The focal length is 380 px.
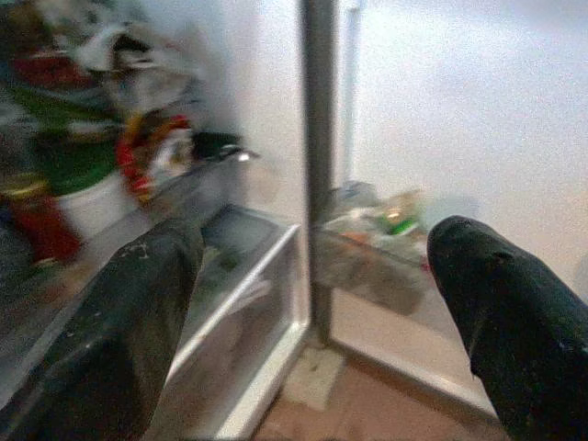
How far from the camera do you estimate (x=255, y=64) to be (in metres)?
0.474

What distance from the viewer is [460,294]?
8.5cm

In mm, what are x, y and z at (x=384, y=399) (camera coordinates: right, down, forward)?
(191, 391, 806)

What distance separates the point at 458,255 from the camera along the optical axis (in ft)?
0.287

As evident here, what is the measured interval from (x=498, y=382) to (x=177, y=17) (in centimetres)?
54.4

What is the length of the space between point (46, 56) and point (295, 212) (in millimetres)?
382

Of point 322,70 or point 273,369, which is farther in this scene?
point 273,369

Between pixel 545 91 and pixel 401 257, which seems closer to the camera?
pixel 545 91

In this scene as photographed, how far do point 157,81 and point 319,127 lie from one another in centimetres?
21.7

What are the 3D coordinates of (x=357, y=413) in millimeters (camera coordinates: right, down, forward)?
(130, 412, 786)

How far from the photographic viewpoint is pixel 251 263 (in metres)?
0.571

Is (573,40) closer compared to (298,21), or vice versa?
(573,40)

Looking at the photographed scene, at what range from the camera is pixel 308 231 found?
1.970ft

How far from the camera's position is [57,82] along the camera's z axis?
46.4cm

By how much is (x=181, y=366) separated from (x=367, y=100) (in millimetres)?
395

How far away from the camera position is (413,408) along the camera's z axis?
2.603ft

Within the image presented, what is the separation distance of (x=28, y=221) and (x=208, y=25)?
312 mm

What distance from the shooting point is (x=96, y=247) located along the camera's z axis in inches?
18.28

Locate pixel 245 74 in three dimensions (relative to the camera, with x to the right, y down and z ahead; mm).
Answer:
(-66, -187, 489)

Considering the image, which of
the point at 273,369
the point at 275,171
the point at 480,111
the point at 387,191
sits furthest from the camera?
the point at 273,369

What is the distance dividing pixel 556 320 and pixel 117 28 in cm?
52.2

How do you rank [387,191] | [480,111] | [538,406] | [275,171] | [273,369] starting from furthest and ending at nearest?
[273,369] → [275,171] → [387,191] → [480,111] → [538,406]

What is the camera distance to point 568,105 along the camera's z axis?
0.332 metres
